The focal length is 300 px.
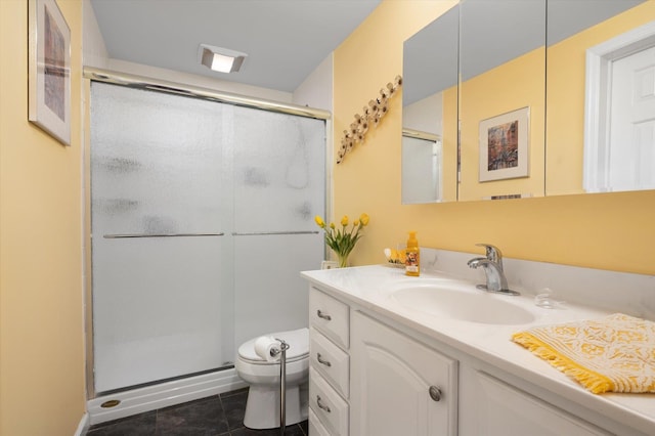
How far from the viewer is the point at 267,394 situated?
157 cm

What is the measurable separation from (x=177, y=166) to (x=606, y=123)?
1.97 metres

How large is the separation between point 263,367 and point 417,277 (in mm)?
914

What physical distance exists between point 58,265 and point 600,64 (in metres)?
1.95

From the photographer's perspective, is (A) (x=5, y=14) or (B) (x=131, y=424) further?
(B) (x=131, y=424)

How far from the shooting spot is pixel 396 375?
82 cm

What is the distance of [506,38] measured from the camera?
1050mm

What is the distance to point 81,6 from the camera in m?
1.52

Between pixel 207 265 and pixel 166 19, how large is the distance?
1.56 metres

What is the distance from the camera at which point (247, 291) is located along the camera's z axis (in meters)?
2.04

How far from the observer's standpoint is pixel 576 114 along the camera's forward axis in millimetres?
849

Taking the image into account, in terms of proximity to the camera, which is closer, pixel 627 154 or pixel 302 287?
pixel 627 154

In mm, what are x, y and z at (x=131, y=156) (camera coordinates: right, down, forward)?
(-1138, -360, 1719)

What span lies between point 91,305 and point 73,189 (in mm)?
657

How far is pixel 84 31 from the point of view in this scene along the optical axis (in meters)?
1.58

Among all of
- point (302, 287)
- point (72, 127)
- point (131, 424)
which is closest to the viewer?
point (72, 127)

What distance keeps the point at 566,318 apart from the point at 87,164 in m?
2.14

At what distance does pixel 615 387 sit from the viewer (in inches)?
16.7

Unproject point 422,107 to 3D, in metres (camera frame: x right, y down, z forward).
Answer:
(0.44, -0.52, 1.39)

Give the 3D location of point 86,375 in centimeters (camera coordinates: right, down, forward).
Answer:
(-130, 84, 159)

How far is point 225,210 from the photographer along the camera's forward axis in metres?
1.97

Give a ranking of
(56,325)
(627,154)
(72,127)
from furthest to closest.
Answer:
(72,127), (56,325), (627,154)

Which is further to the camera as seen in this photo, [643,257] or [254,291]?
[254,291]
